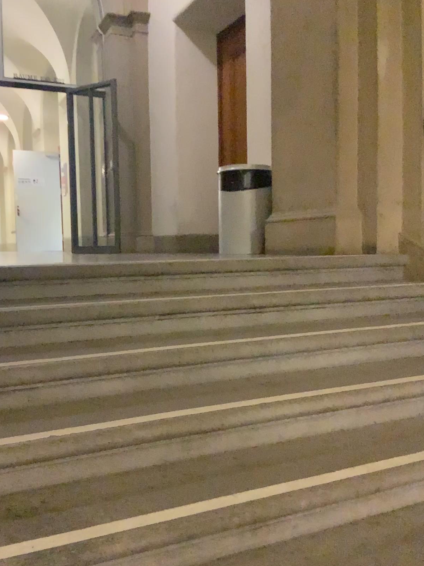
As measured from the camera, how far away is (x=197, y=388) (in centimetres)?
208

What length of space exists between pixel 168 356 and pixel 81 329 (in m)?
0.37

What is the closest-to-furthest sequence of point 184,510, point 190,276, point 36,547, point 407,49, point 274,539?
point 36,547
point 184,510
point 274,539
point 190,276
point 407,49

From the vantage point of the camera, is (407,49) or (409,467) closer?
(409,467)

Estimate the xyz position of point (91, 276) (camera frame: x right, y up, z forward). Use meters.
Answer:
(-0.56, 0.03, 2.63)

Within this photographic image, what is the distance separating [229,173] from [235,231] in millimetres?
480

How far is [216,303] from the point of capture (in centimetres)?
270

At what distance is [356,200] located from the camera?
352cm

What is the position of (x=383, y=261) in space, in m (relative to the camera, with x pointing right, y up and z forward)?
(1.03, 0.13, 3.38)

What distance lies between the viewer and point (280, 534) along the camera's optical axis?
5.40ft

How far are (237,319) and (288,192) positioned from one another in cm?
168

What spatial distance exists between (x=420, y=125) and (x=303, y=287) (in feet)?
4.16

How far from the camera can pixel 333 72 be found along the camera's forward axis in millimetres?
3489

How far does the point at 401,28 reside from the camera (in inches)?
132

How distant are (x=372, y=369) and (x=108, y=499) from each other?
1302mm

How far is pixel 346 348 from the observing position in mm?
2487

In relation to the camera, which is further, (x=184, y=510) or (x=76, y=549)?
(x=184, y=510)

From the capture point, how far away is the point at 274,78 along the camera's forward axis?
13.0 ft

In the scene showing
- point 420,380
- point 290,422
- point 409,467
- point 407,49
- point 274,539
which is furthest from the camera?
point 407,49

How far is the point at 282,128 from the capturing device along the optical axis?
3988 millimetres

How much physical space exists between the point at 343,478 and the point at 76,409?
0.88 meters

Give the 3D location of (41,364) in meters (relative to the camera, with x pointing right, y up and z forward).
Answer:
(-0.60, -0.29, 1.96)

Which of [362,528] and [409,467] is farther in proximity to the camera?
[409,467]
